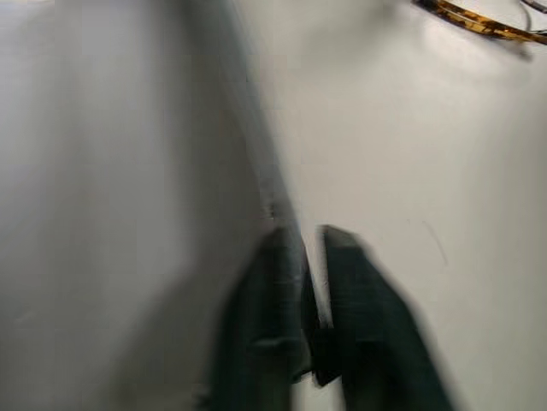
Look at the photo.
**When you look at this photo, can you tell me which of the two, the surface at 339,309 or the surface at 468,102, is positioned farther away from the camera that took it?**
surface at 468,102

**When you look at this photo, can you tell me which of the two, the surface at 305,67 or the surface at 500,77, is positioned farther away from the camera that took it?**
surface at 500,77

**When you look at this photo, can you tell me which of the two, the surface at 404,203 or the surface at 455,116, is positioned farther away from the camera that took it?**
surface at 455,116

**So how far away from us is the surface at 360,312 in this picture in centimetres? Number only.**
6.6

**Roughly how far is the surface at 468,102 from the surface at 455,116 in the actual scene in centimetres? Number only.**
1.2

